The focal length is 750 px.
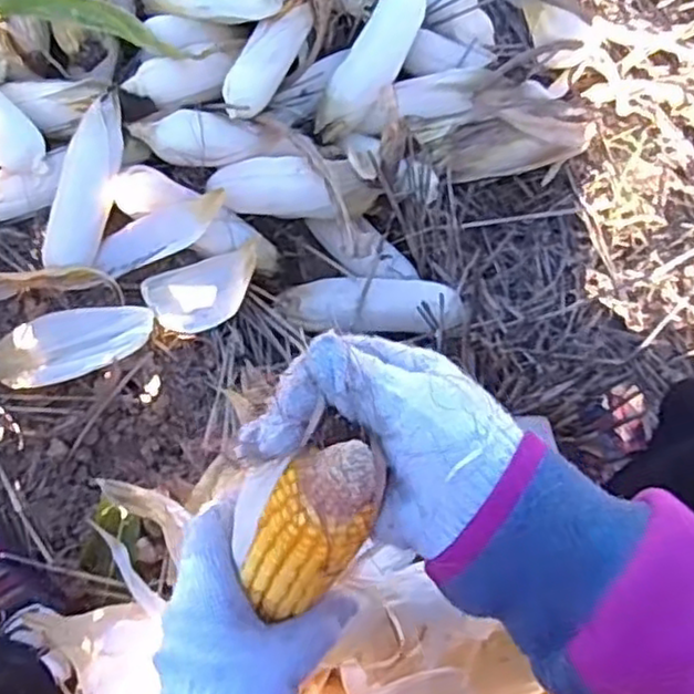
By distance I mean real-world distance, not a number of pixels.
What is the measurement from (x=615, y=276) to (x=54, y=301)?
0.644 metres

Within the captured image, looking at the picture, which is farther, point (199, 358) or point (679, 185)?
point (679, 185)

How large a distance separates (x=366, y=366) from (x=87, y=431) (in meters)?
0.499

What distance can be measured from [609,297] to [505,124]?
9.10 inches

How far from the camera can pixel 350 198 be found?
0.803m

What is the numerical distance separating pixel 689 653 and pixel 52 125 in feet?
2.547

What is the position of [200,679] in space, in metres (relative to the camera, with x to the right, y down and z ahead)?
(-0.070, 0.155, 0.370)

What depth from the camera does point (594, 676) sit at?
31.3cm

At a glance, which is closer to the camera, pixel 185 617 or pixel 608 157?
pixel 185 617

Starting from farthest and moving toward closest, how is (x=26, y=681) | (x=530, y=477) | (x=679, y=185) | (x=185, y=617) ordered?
(x=679, y=185), (x=26, y=681), (x=185, y=617), (x=530, y=477)

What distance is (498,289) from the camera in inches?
34.90

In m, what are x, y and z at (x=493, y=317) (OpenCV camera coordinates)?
(0.144, -0.033, 0.776)

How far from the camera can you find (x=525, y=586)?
1.065 ft

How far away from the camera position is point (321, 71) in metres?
0.869

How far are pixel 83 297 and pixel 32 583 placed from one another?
0.300 metres

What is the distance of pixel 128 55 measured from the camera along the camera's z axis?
91.1cm

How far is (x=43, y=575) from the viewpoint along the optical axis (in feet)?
2.332

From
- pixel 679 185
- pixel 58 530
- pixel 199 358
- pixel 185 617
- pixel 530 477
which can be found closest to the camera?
pixel 530 477

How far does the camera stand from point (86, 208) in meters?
0.796

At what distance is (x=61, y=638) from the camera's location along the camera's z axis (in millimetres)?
658

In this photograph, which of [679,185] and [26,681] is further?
[679,185]

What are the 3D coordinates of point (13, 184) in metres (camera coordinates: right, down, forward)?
(-0.372, -0.181, 0.790)

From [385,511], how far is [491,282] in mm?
571
